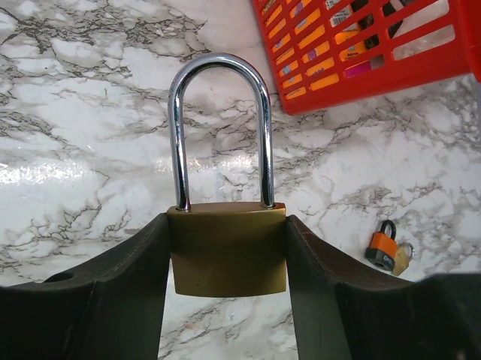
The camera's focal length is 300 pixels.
- Compared with the silver shackle, does the brass padlock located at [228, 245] have more room between it and the photo's bottom edge?
- No.
- Reading the picture upward from its lower edge, which comes last, the brass padlock or the silver shackle?
- The silver shackle.
